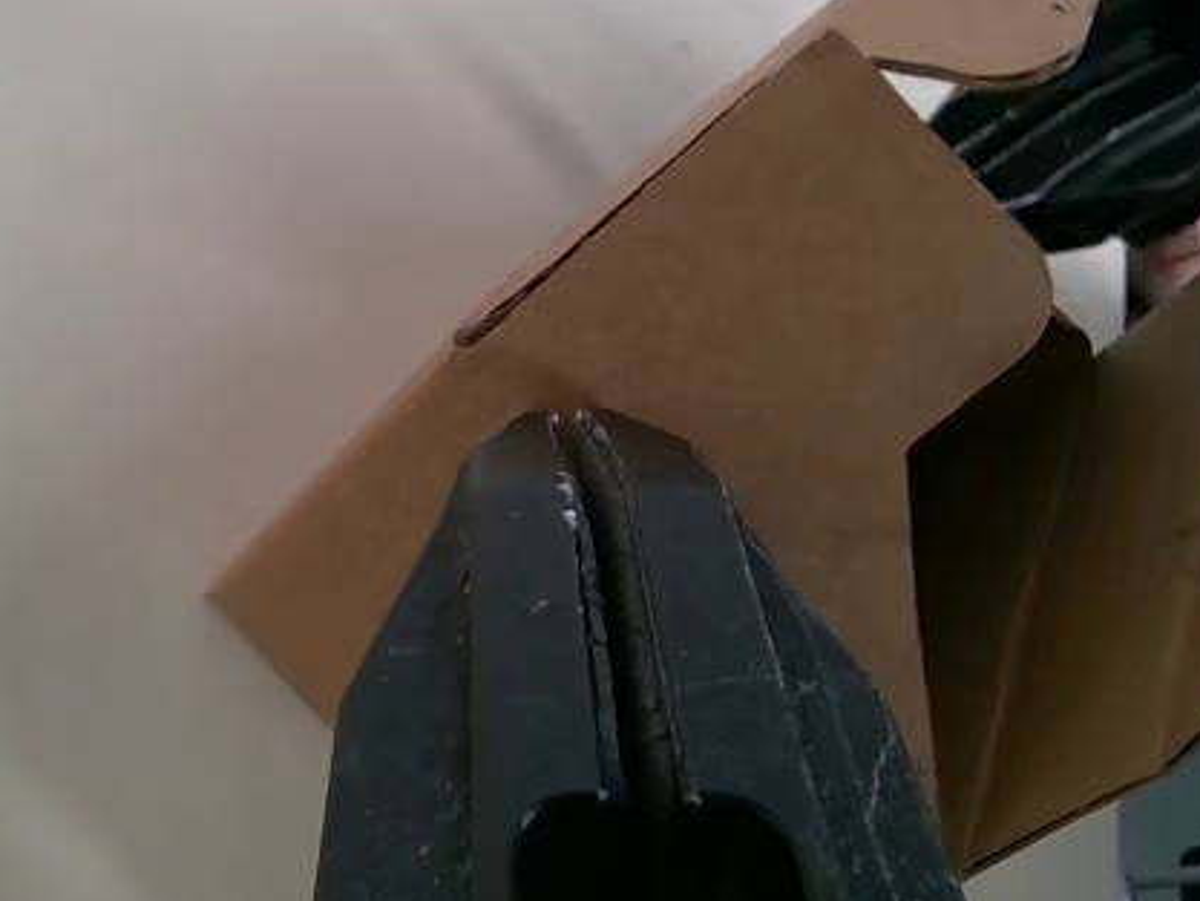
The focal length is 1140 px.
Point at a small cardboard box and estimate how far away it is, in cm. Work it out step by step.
Pixel: (798, 335)
Edge pixels: (628, 183), (1149, 775)
Span in pixels = √((1149 − 628)² + (775 − 183)²) = 789 px
True span ≈ 7.7 cm
Depth = focal length × true span ÷ span in pixels = 1140 × 7.7 ÷ 789 = 11.1 cm
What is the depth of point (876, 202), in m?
0.108
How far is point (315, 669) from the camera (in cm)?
11.8
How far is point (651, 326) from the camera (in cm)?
10.5
